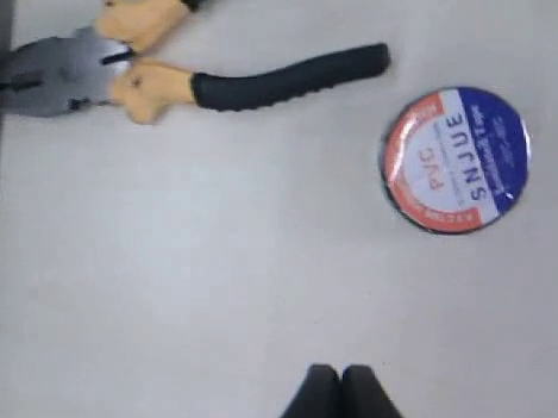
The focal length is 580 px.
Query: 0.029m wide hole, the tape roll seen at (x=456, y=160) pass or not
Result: No.
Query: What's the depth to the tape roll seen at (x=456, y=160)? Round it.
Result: 21cm.
